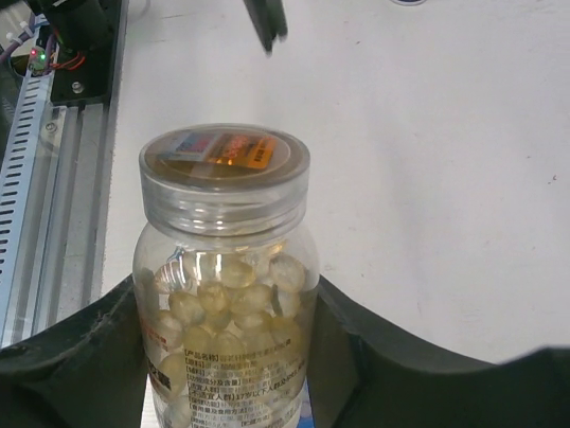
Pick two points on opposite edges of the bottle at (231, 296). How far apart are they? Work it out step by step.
Real size ~ 4.7 cm
Edges: (137, 296), (315, 296)
Apparent size = 315 - 137 = 178 px
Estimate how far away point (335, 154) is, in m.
0.40
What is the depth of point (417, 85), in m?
0.42
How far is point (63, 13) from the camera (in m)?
0.45
